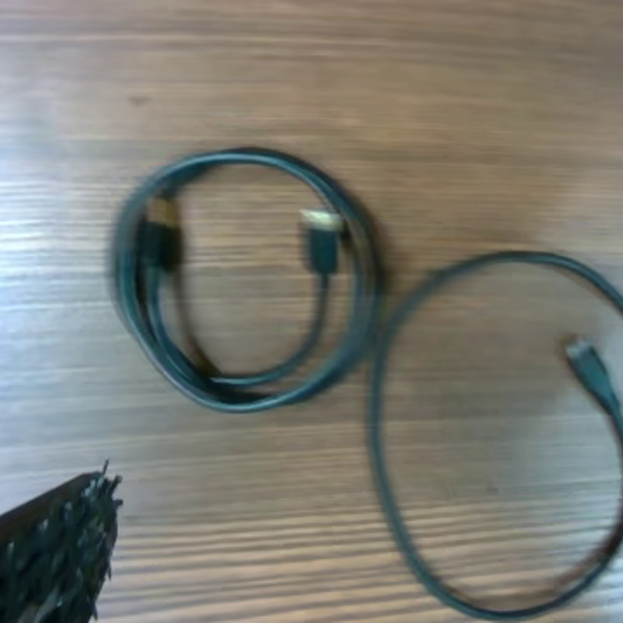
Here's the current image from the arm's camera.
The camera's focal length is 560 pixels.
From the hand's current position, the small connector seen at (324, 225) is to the left.
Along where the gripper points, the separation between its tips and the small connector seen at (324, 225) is 7.6 inches.
